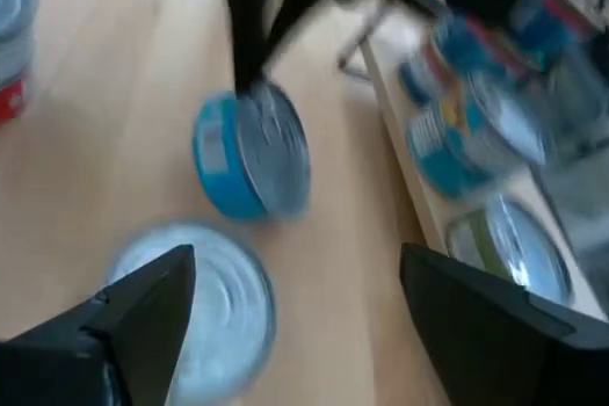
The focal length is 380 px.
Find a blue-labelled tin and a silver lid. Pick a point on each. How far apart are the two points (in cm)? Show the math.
Blue-labelled tin: pixel (251, 149), depth ≈ 20.2 cm
Silver lid: pixel (274, 149), depth ≈ 22.0 cm
Offset in the image plane ≈ 1.3 cm
Depth offset = 22.0 - 20.2 = 1.8 cm
Straight-line distance = √(offset in the image plane² + depth offset²) = √(1.3² + 1.8²) = 2.2 cm
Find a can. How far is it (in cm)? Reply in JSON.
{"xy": [500, 241], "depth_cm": 24.3}
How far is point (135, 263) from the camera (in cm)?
16.9
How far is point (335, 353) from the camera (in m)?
0.23
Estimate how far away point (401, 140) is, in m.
0.31
